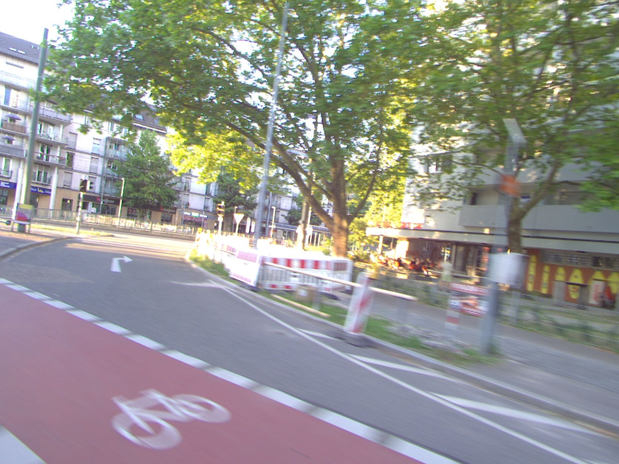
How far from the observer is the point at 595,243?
65.0 ft

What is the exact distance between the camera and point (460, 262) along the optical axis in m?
27.4

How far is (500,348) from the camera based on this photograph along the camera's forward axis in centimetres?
740

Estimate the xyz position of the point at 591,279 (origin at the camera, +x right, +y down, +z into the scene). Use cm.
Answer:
(1525, 250, 2128)

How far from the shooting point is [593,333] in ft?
34.9

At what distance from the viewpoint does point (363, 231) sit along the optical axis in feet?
116

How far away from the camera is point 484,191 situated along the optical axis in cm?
2778

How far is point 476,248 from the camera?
2665 cm

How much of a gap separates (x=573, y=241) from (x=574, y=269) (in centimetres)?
229

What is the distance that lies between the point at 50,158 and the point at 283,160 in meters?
44.0

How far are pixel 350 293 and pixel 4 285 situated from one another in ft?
30.5

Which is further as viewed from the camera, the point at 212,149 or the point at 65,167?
the point at 65,167

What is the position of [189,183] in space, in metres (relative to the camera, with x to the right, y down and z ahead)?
(-20.65, -8.00, 65.03)

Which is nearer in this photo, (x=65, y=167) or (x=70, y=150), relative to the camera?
(x=65, y=167)

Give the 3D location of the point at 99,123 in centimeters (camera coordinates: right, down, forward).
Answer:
(-950, -473, 1702)

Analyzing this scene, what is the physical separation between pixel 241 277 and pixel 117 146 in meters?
55.4

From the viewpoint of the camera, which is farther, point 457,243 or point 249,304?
point 457,243

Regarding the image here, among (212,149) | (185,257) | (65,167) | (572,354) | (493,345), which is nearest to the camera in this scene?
(493,345)

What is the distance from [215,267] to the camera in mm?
14224

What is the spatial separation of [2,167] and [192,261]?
45023 mm

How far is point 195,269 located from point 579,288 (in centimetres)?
2062

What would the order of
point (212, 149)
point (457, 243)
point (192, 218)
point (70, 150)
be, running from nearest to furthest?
point (212, 149), point (457, 243), point (70, 150), point (192, 218)

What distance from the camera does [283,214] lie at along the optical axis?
76.8 meters
